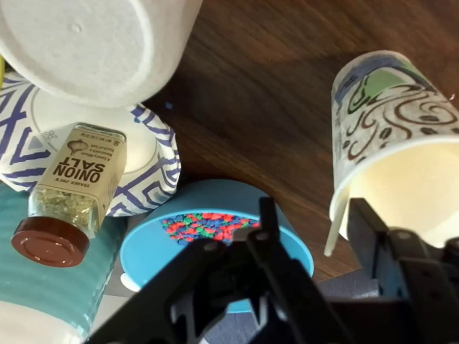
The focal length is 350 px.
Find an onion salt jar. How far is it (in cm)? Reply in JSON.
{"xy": [78, 190], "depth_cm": 25.0}
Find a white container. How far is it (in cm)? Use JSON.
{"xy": [80, 42], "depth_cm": 14.1}
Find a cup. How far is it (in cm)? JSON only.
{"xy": [401, 114], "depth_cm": 16.8}
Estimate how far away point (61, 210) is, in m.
0.238
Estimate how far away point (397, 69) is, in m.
0.212
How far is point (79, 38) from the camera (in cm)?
14.0
